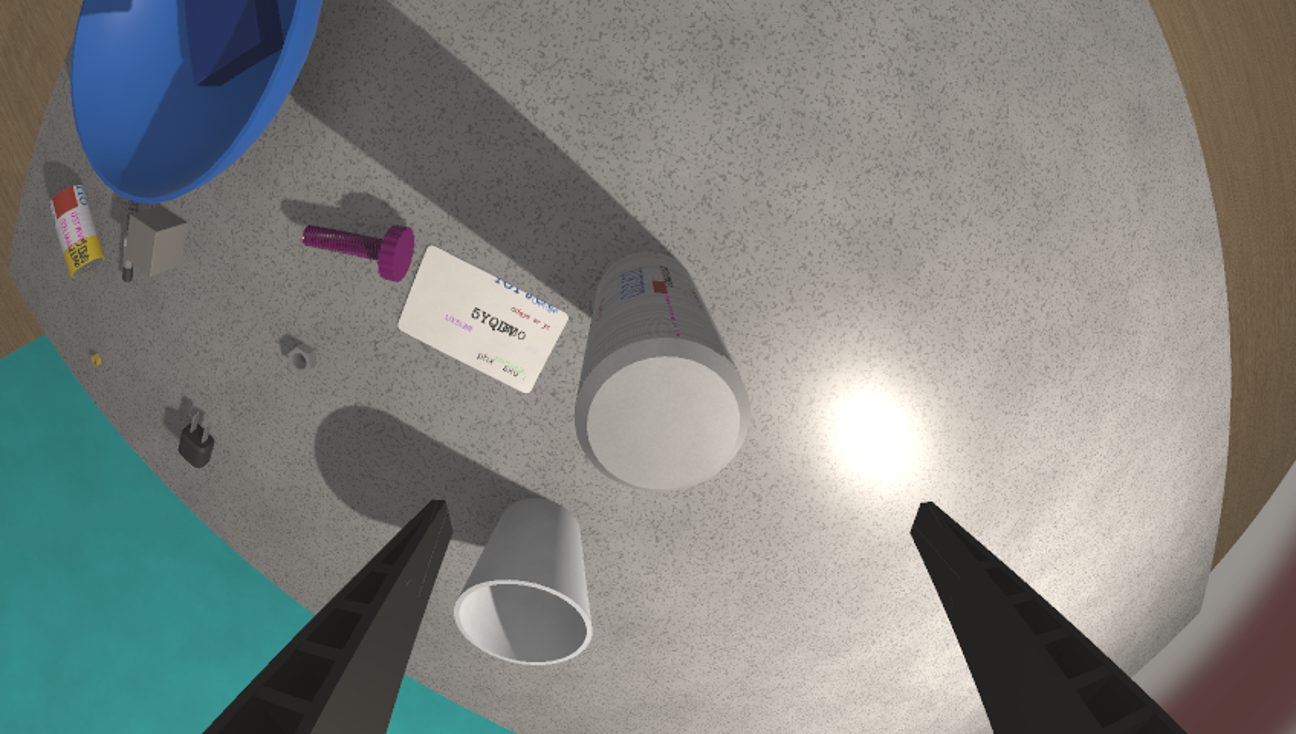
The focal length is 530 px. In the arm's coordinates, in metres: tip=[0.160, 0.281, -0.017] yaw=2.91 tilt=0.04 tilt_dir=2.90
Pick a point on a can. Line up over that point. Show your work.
Can: at (657, 379)
Spot straight below the gripper: (671, 407)
Gap right in the image ≈ -0.004 m
Gap up in the image ≈ 0.009 m
Image right, in the arm's axes = (cos(yaw), sin(yaw)) = (cos(2.91), sin(2.91)) = (-0.973, 0.230)
Image up, in the arm's axes = (-sin(yaw), cos(yaw)) = (-0.230, -0.973)
Move = gap right * image right + gap up * image up = -0.004 * (-0.973, 0.230) + 0.009 * (-0.230, -0.973) = (0.002, -0.010) m
Target = tip + move = (0.160, 0.281) + (0.002, -0.010) = (0.162, 0.271) m
Distance to move = sqrt(0.002^2 + (-0.010)^2) = 0.010 m
Lined up before the move (within 0.02 m)? 0.010 < 0.02, so yes
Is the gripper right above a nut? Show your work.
Nut: at (297, 360)
Spot straight below the gripper: (671, 407)
Gap right in the image ≈ -0.219 m
Gap up in the image ≈ -0.040 m, after correcting for the viewing angle (in raw pixels, the point is above the landing spot)
Image right, in the arm's axes = (cos(yaw), sin(yaw)) = (cos(2.91), sin(2.91)) = (-0.973, 0.230)
Image up, in the arm's axes = (-sin(yaw), cos(yaw)) = (-0.230, -0.973)
Move = gap right * image right + gap up * image up = -0.219 * (-0.973, 0.230) + (-0.040) * (-0.230, -0.973) = (0.222, -0.011) m
Target = tip + move = (0.160, 0.281) + (0.222, -0.011) = (0.382, 0.270) m
Distance to move = sqrt(0.222^2 + (-0.011)^2) = 0.222 m
Lined up (within 0.02 m)? 0.222 >= 0.02, so no
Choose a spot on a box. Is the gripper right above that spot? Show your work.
Box: at (230, 37)
Spot straight below the gripper: (671, 407)
Gap right in the image ≈ -0.224 m
Gap up in the image ≈ 0.155 m
Image right, in the arm's axes = (cos(yaw), sin(yaw)) = (cos(2.91), sin(2.91)) = (-0.973, 0.230)
Image up, in the arm's axes = (-sin(yaw), cos(yaw)) = (-0.230, -0.973)
Move = gap right * image right + gap up * image up = -0.224 * (-0.973, 0.230) + 0.155 * (-0.230, -0.973) = (0.182, -0.202) m
Target = tip + move = (0.160, 0.281) + (0.182, -0.202) = (0.342, 0.079) m
Distance to move = sqrt(0.182^2 + (-0.202)^2) = 0.272 m
Lined up (within 0.02 m)? 0.272 >= 0.02, so no
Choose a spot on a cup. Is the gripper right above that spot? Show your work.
Cup: at (526, 612)
Spot straight below the gripper: (671, 407)
Gap right in the image ≈ -0.075 m
Gap up in the image ≈ -0.194 m
Image right, in the arm's axes = (cos(yaw), sin(yaw)) = (cos(2.91), sin(2.91)) = (-0.973, 0.230)
Image up, in the arm's axes = (-sin(yaw), cos(yaw)) = (-0.230, -0.973)
Move = gap right * image right + gap up * image up = -0.075 * (-0.973, 0.230) + (-0.194) * (-0.230, -0.973) = (0.118, 0.172) m
Target = tip + move = (0.160, 0.281) + (0.118, 0.172) = (0.278, 0.453) m
Distance to move = sqrt(0.118^2 + 0.172^2) = 0.209 m
Lined up (within 0.02 m)? 0.209 >= 0.02, so no
